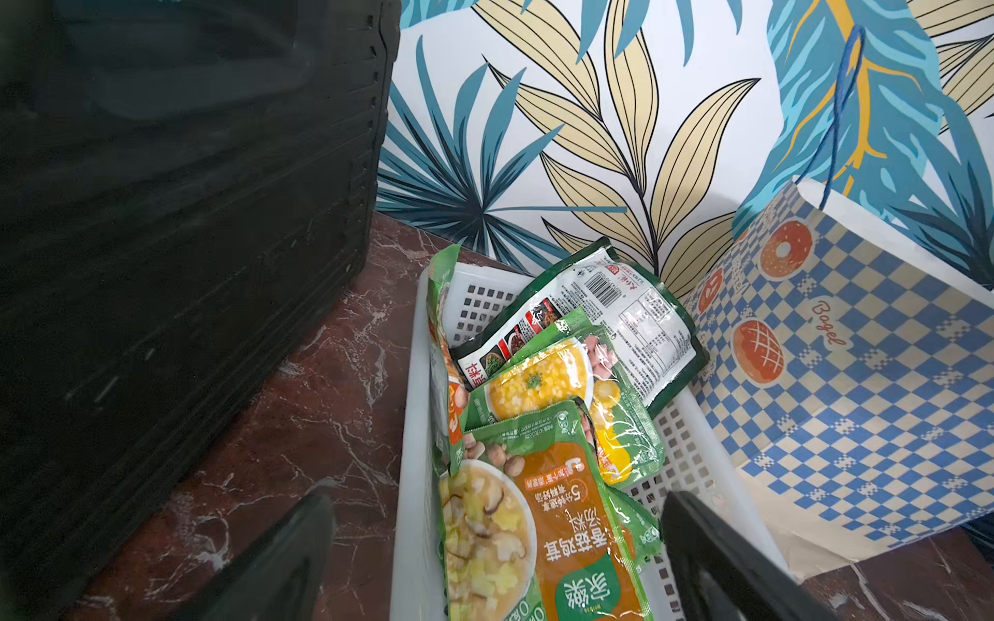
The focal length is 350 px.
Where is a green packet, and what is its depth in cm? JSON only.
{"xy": [540, 559], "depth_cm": 23.5}
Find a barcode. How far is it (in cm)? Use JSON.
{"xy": [605, 292], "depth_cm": 34.0}
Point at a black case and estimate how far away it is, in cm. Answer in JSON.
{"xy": [188, 201], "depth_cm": 15.4}
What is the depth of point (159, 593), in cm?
20.2
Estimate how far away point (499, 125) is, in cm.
48.4
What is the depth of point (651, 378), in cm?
32.4
